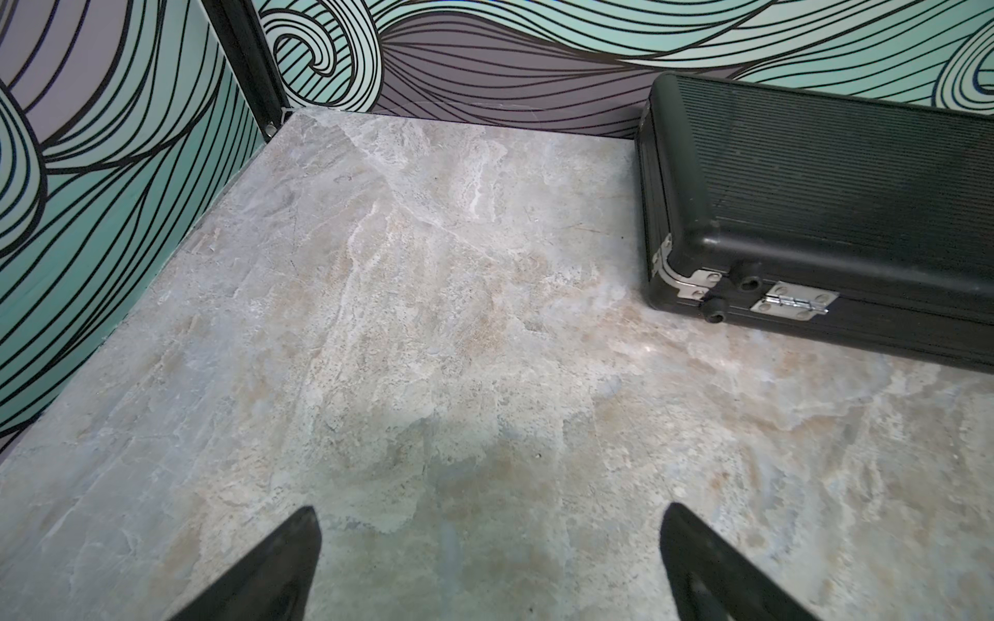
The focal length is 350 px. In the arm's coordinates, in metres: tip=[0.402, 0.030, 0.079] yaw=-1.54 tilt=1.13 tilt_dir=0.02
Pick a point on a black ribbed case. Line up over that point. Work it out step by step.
Black ribbed case: at (833, 192)
Going straight down, the gripper lands at: (487, 549)
Error right in the image: about 0.204 m
Error up in the image: about 0.161 m
Image right, in the arm's axes = (cos(yaw), sin(yaw)) = (cos(-1.54), sin(-1.54)) = (0.031, -1.000)
Image up, in the arm's axes = (-sin(yaw), cos(yaw)) = (1.000, 0.031)
Move = error right * image right + error up * image up = 0.204 * (0.031, -1.000) + 0.161 * (1.000, 0.031) = (0.167, -0.199) m
New position = tip + move = (0.402, 0.030) + (0.167, -0.199) = (0.569, -0.169) m
Length of the move = sqrt(0.167^2 + (-0.199)^2) = 0.260 m
Lined up before the move (within 0.02 m)? 0.260 >= 0.02, so no
